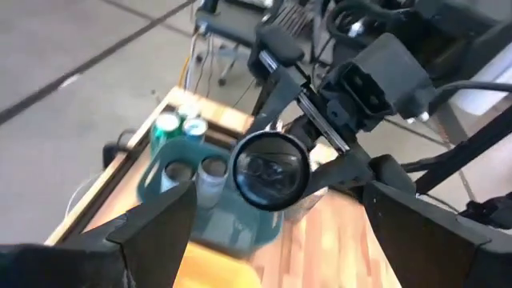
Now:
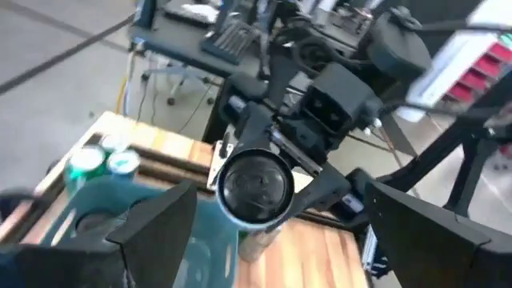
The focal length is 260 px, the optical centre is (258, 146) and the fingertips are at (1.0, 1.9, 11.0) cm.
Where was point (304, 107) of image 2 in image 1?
[342, 79]
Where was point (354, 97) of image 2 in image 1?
[401, 84]
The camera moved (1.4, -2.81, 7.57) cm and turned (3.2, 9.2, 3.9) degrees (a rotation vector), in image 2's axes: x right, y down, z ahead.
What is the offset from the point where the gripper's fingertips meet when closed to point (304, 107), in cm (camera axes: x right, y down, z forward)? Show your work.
Match in image 1: (342, 79)
Lens distortion: small
With the camera's turn undone = (342, 79) rotated by (-3.2, -9.2, -3.9) degrees = (293, 93)
Shift in y = 93 − 107 = -14 px
Pixels from centre = 93 − 146 = -53 px
Depth = (focal length × move down − pixels from centre × move ahead) ÷ shift = (260 × (-2.81) − (-53) × 7.57) ÷ (-14) = (-730.6 − (-401.21)) ÷ (-14) = -329.39 ÷ (-14) = 23.5 cm
Right of the camera = (x − centre x) × depth ÷ focal length = (304 − 258) × 23.5 ÷ 260 = 4.2 cm
Down from the camera = (y − centre y) × depth ÷ focal length = (107 − 146) × 23.5 ÷ 260 = -3.5 cm
From the fingertips = (right, down, depth) − fingertips = (4.2, -3.5, 23.5) − (1.0, 1.9, 11.0) = (3.2, -5.4, 12.5) cm
Would the fingertips close on that exact spot? no
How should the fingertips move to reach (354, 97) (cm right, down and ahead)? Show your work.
Match in image 1: (401, 84)
Lens distortion: too large to triangulate
Depth by eye ≈ 21.0 cm
Right of the camera = (x − centre x) × depth ÷ focal length = (354 − 258) × 21.0 ÷ 260 = 7.8 cm
Down from the camera = (y − centre y) × depth ÷ focal length = (97 − 146) × 21.0 ÷ 260 = -4.0 cm
From the fingertips = (right, down, depth) − fingertips = (7.8, -4.0, 21.0) − (1.0, 1.9, 11.0) = (6.8, -5.9, 10.0) cm
Would the fingertips close on that exact spot? no
